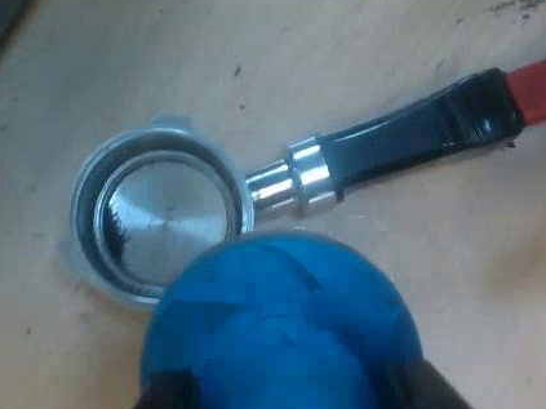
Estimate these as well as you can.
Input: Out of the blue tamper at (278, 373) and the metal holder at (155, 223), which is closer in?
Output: blue tamper
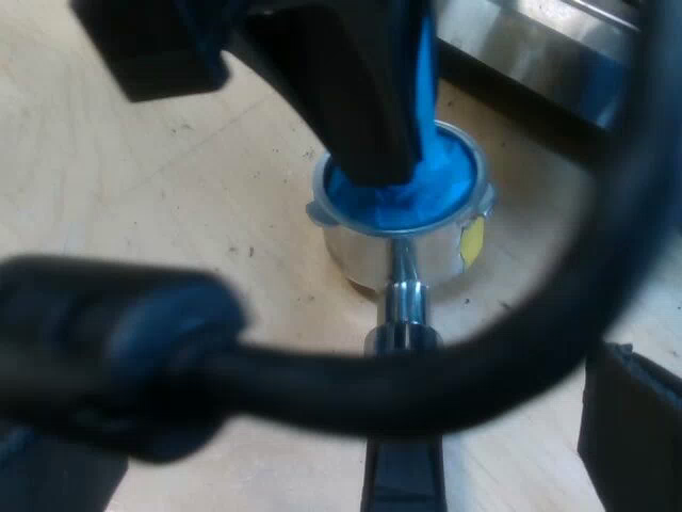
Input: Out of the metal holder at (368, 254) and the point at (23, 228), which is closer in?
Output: metal holder at (368, 254)
